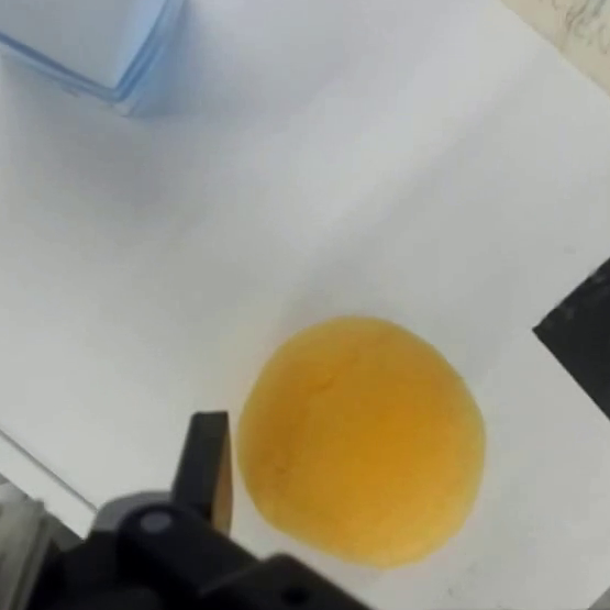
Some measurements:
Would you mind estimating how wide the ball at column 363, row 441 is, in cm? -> 6.6 cm
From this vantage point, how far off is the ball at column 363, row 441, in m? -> 0.199 m
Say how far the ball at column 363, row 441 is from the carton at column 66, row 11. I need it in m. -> 0.115 m
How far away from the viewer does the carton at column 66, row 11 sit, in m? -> 0.140 m
